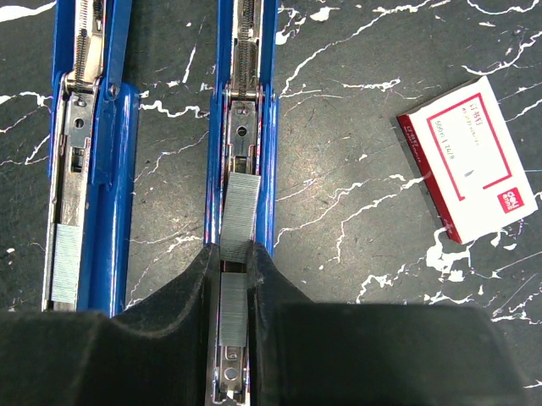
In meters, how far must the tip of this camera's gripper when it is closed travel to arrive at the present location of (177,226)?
0.05

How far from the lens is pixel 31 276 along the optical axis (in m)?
0.18

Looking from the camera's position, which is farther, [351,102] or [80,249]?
[351,102]

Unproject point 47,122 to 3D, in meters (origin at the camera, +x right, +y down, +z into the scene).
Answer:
(-0.110, -0.040, 0.174)

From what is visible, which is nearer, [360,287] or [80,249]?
[80,249]

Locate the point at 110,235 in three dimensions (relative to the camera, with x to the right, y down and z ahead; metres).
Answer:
(-0.077, 0.016, 0.172)

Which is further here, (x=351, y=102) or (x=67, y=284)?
(x=351, y=102)

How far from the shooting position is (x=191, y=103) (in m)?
0.18

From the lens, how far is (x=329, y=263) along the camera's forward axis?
189 mm

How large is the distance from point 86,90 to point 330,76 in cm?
10.9

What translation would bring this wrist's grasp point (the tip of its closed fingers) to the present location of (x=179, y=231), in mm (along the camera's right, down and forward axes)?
(-31, -5, 35)

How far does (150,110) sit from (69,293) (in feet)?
0.30

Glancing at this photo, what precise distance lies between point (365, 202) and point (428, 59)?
7.4 cm

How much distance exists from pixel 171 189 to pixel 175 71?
0.06m

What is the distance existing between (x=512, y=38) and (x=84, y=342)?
0.704ft

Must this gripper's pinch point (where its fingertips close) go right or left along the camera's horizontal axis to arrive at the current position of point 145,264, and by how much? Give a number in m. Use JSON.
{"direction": "left", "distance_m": 0.050}

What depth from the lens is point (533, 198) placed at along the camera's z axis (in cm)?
17.7

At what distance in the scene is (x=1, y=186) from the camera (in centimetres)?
17.8

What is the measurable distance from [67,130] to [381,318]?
0.16 meters

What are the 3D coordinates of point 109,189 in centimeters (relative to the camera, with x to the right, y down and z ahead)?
(-7.6, -0.6, 16.8)

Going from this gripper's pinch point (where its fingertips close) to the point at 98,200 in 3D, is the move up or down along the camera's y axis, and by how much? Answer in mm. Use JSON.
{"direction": "up", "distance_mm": 20}

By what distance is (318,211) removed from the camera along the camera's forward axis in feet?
0.61

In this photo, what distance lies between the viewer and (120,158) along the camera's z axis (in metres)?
0.17

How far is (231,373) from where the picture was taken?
15.9 cm

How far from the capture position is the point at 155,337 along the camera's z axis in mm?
44
